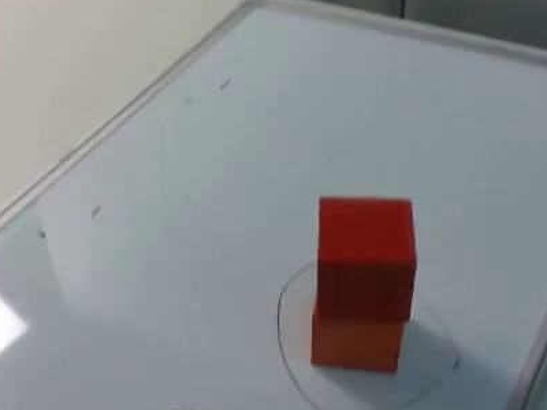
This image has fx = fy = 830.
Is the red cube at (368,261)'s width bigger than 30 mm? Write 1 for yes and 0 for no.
1

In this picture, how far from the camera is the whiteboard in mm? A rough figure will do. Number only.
545

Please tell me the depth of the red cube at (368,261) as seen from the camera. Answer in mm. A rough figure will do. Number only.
415

